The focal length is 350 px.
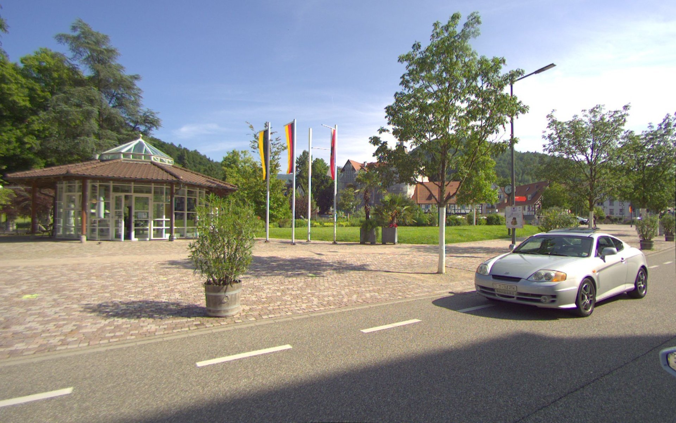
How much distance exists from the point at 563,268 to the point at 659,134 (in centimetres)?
2477

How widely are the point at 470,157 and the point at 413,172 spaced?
6.27 ft

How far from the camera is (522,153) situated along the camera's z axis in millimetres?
18415

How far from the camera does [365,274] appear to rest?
31.0 ft

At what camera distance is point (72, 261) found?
10.6 metres

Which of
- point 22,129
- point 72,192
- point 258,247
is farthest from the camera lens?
point 22,129

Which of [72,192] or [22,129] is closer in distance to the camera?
[72,192]

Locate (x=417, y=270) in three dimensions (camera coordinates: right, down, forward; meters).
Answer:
(2.25, 1.58, 10.13)

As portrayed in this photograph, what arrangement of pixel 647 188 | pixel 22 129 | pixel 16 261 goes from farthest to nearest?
pixel 22 129
pixel 647 188
pixel 16 261

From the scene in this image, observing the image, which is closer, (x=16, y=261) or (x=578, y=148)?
(x=16, y=261)

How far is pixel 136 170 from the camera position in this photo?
1894 cm

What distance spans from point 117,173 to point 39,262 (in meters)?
8.95

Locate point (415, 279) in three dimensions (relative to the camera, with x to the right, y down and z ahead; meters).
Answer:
(1.93, 1.63, 8.95)

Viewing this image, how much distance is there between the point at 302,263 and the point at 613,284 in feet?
25.6

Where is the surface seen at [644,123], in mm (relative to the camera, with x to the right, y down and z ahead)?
(19935, -5704, 22733)

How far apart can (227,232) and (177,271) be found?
4322 mm

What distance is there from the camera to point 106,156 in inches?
853

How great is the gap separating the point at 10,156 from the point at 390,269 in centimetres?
5323

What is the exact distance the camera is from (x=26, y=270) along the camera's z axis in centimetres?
900

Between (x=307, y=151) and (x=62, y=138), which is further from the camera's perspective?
(x=62, y=138)

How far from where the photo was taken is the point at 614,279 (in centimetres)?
642

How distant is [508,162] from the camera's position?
14.2m

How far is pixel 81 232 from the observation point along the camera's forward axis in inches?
711
